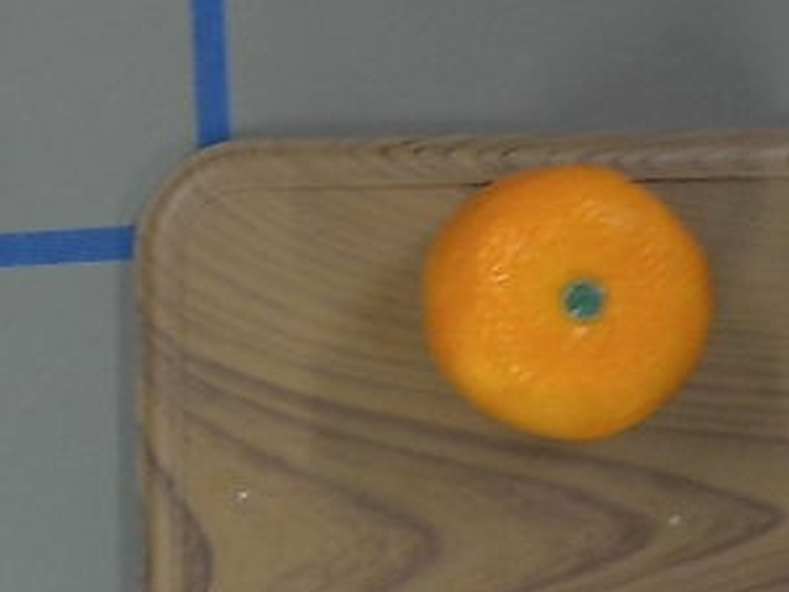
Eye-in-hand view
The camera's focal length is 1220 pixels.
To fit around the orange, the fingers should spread 0.068 m.
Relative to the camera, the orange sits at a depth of 0.295 m.
